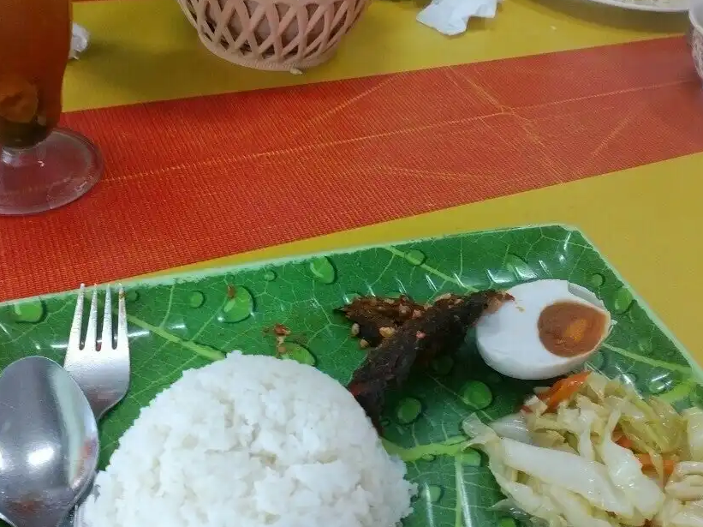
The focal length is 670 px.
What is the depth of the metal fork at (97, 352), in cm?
26.0
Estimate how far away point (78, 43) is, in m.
0.455
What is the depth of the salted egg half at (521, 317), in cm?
29.6
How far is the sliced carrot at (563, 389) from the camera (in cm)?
27.8
